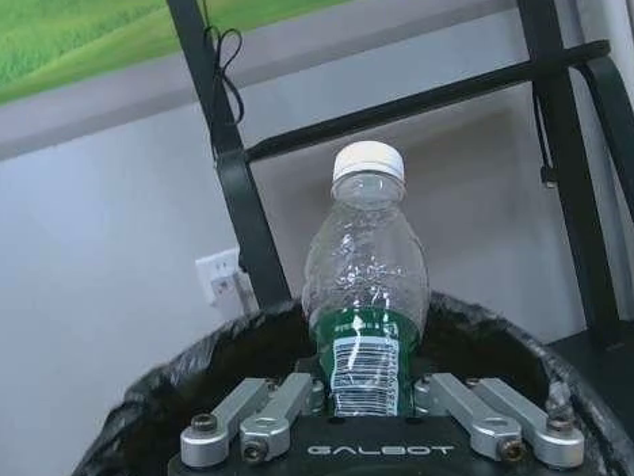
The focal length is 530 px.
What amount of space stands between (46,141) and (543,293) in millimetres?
922

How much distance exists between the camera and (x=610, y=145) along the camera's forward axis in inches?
27.74

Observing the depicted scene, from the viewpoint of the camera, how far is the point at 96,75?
2.882 feet

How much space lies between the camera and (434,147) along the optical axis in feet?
3.06

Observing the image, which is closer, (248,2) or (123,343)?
(248,2)

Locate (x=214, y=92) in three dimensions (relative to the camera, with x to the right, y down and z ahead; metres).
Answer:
(-0.144, -0.206, 0.760)

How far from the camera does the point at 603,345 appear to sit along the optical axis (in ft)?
2.95

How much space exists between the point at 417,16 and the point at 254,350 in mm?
786

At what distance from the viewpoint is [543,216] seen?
965mm

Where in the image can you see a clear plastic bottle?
(366, 275)

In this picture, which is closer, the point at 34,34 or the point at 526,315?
the point at 34,34

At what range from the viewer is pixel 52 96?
34.61 inches

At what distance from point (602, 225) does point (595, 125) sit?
180 millimetres

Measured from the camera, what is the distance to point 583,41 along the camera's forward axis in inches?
35.42

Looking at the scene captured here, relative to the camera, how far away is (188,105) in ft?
2.94

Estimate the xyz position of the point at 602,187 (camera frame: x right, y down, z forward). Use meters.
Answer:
(0.498, -0.088, 0.902)

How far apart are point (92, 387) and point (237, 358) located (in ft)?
2.63

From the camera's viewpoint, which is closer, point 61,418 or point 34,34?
point 34,34
